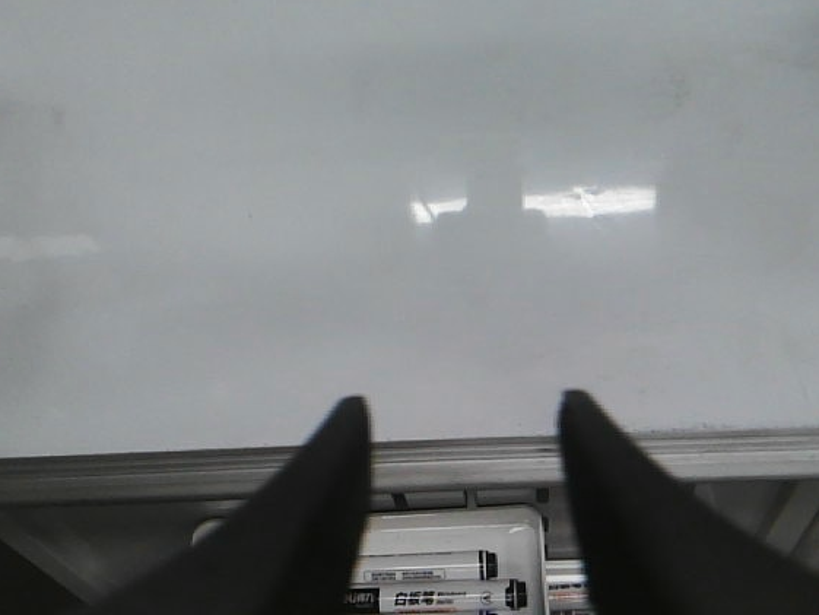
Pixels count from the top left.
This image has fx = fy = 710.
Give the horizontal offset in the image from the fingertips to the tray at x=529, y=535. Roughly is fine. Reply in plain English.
The left/right gap between the gripper fingers and the tray at x=529, y=535 measures 4 cm to the right.

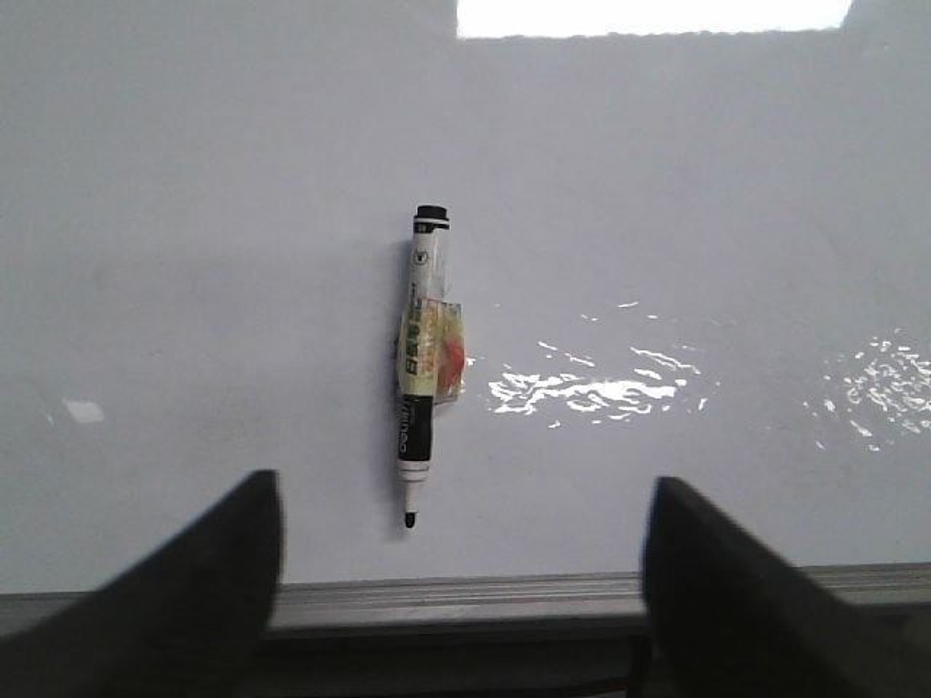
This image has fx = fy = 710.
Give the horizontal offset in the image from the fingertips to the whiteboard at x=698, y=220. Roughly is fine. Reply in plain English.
The left/right gap between the gripper fingers and the whiteboard at x=698, y=220 measures 11 cm to the right.

